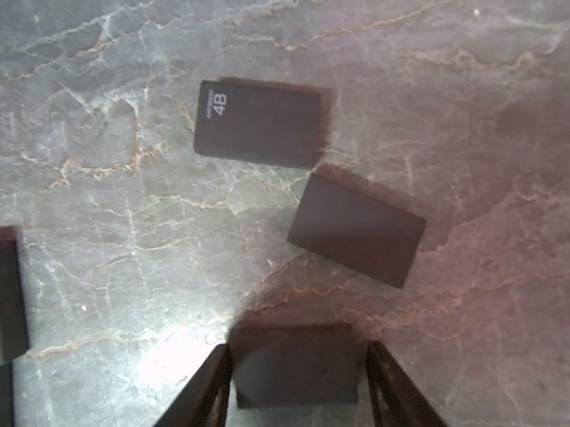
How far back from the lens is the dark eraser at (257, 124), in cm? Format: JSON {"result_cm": 9.0}
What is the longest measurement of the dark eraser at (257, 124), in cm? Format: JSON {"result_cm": 4.4}
